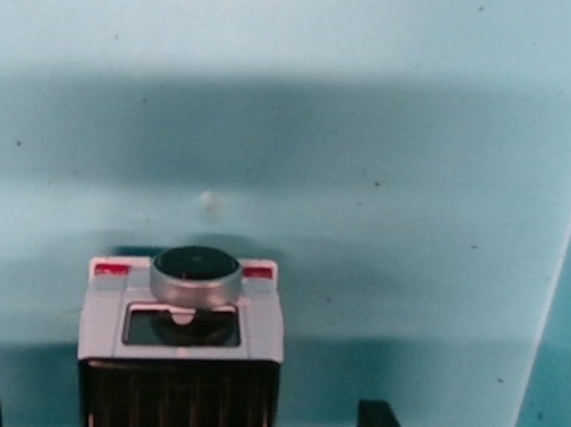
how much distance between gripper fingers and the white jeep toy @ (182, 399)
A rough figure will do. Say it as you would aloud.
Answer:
four centimetres
